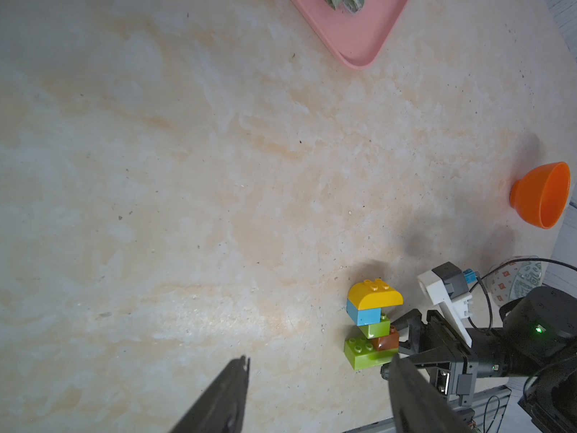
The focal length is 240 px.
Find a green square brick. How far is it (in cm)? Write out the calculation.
Pixel: (377, 329)
Endpoints: (364, 335), (389, 321)
Apparent span = √((389 - 364)² + (335 - 321)²) = 29 px
Actual span ≈ 3.9 cm
Distance from the camera = focal length × actual span / apparent span = 240 × 3.9 / 29 = 32.3 cm
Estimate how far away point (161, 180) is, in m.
0.195
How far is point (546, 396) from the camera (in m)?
0.265
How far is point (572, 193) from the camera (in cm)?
62.1
